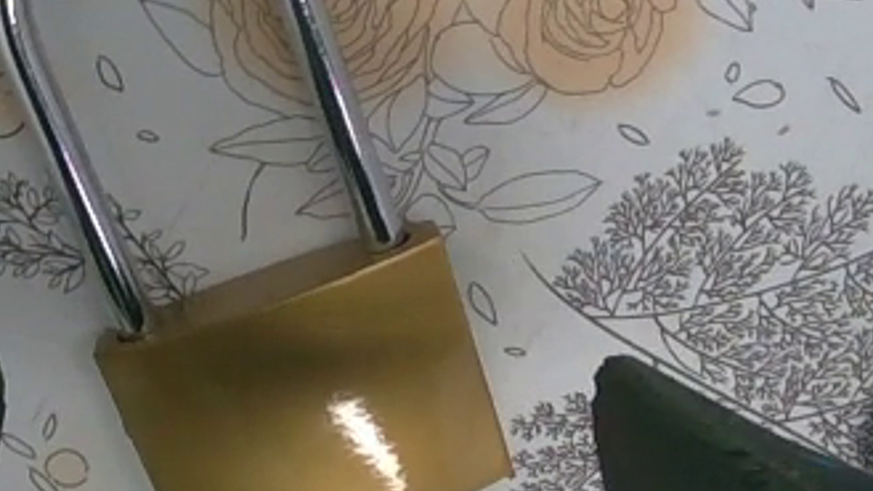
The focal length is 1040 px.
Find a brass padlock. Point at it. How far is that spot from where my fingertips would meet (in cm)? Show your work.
Where the fingertips would meet: pixel (293, 379), depth ≈ 14.9 cm
Brass padlock: pixel (309, 410), depth ≈ 16.0 cm
Forward = object depth - fingertip depth = 16.0 - 14.9 = 1.1 cm
Right of the fingertips ≈ 0.2 cm
Down from the fingertips ≈ 0.6 cm
Distance = sqrt(forward^2 + right^2 + down^2) = sqrt(1.1^2 + 0.2^2 + 0.6^2) = 1.3 cm
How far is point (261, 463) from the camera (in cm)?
16.2
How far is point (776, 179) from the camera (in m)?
0.176
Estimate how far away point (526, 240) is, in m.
0.174
